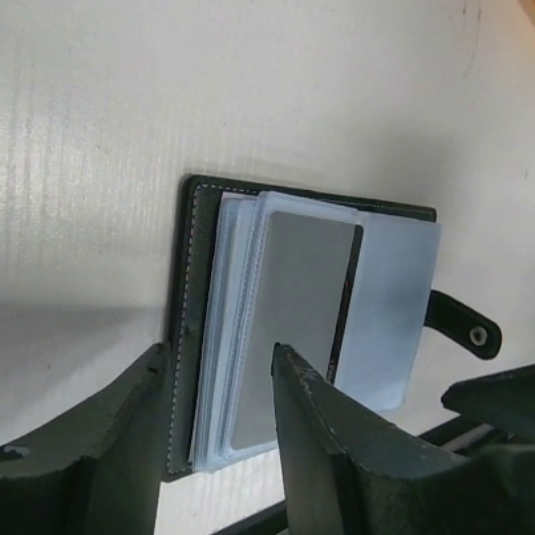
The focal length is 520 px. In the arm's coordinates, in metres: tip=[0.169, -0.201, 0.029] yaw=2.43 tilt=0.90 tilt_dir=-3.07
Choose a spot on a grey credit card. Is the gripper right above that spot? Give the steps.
Grey credit card: at (307, 271)
Where the gripper would land: (180, 335)
Offset right in the picture ≈ 0.049 m
Offset up in the picture ≈ 0.014 m
Picture right, in the arm's axes = (cos(yaw), sin(yaw)) = (cos(2.43), sin(2.43)) = (-0.757, 0.653)
Picture up, in the arm's axes = (-sin(yaw), cos(yaw)) = (-0.653, -0.757)
Move = offset right × picture right + offset up × picture up = 0.049 × (-0.757, 0.653) + 0.014 × (-0.653, -0.757) = (-0.046, 0.021) m
Goal = tip + move = (0.169, -0.201) + (-0.046, 0.021) = (0.123, -0.180) m
Distance to move = √((-0.046)² + 0.021²) = 0.051 m
Lined up (within 0.02 m)? 0.051 ≥ 0.02, so no
